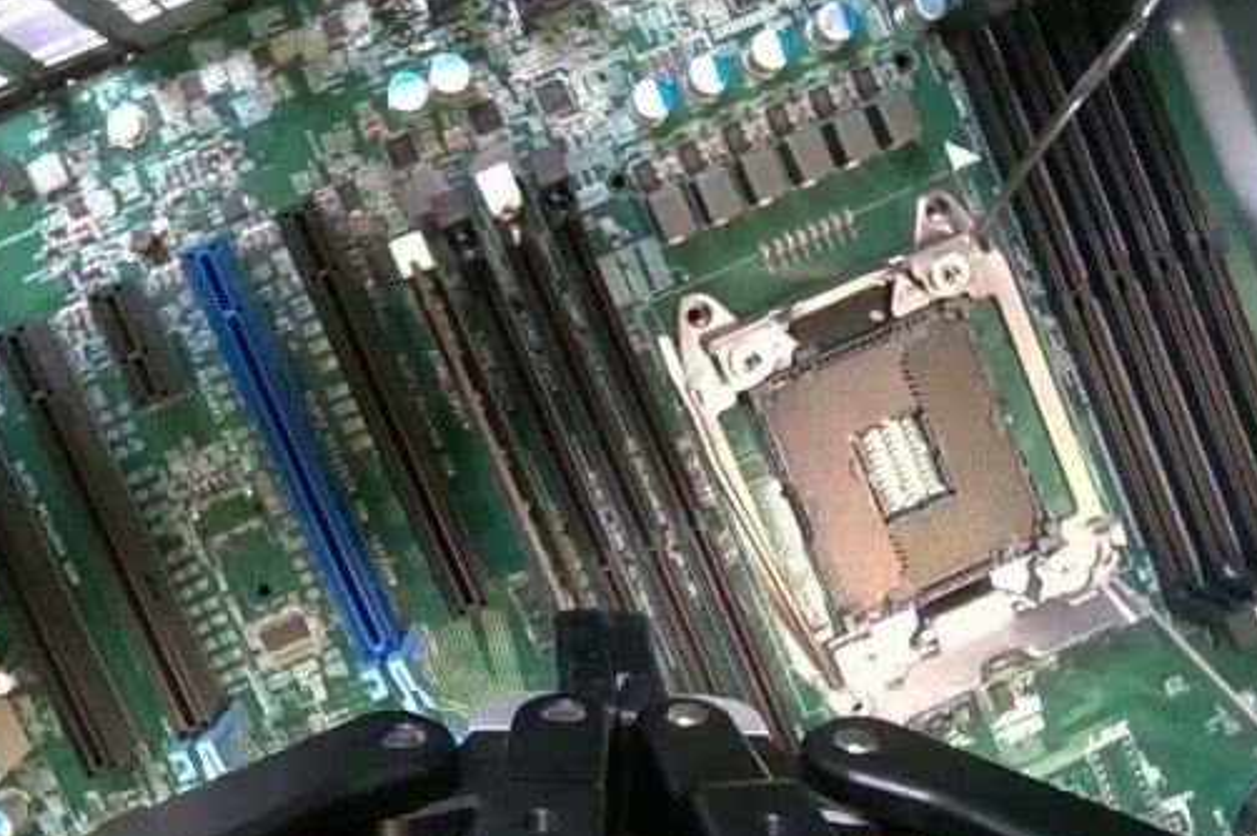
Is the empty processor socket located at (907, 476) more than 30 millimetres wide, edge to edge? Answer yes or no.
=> yes
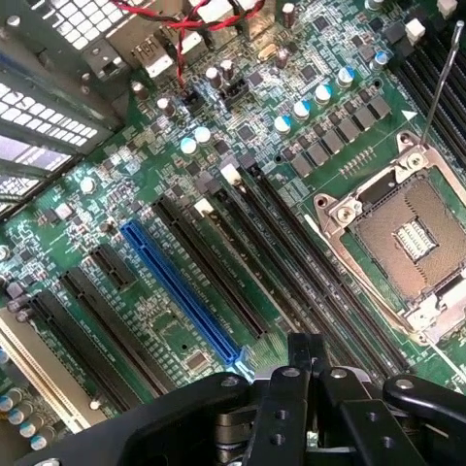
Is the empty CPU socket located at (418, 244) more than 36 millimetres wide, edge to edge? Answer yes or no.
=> yes
